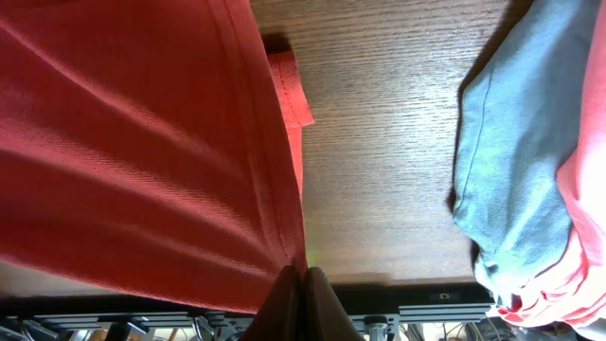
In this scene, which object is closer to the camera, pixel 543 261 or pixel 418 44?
pixel 418 44

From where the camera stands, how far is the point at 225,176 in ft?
0.596

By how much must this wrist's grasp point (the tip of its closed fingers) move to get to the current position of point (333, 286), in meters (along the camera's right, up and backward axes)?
(0.038, -0.096, -0.250)

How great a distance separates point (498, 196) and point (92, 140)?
262mm

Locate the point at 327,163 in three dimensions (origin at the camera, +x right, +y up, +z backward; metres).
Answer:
(0.018, 0.004, -0.207)

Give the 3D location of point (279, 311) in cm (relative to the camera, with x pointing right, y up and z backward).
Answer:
(-0.4, -3.0, -6.4)

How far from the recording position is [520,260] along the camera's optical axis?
23.3 cm

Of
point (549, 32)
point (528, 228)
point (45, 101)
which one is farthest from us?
point (528, 228)

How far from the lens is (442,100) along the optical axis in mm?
169

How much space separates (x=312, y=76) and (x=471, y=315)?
340 millimetres

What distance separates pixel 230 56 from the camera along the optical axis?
5.72 inches

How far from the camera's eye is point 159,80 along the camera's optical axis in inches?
6.14

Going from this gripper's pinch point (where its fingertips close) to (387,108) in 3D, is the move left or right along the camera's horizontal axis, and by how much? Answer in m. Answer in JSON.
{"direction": "right", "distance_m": 0.050}

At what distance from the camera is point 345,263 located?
30.6 cm

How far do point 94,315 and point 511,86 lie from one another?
19.23 inches

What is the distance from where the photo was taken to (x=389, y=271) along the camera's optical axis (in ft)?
1.034

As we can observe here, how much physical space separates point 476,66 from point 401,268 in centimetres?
21.9

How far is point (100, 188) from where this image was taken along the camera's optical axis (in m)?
0.199

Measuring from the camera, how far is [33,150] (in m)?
0.189

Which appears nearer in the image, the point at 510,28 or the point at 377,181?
the point at 510,28

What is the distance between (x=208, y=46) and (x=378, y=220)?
0.181 meters

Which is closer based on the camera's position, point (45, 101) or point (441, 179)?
point (45, 101)

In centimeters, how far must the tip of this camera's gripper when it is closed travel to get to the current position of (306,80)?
10.7

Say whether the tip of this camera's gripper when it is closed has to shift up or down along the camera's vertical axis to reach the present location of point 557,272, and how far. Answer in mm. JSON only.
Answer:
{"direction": "down", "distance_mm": 43}

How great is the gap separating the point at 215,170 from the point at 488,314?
0.359 meters

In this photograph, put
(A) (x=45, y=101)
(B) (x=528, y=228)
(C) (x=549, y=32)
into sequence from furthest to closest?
(B) (x=528, y=228) > (A) (x=45, y=101) > (C) (x=549, y=32)

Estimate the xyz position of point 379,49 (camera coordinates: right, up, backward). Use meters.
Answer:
(0.039, 0.059, -0.150)
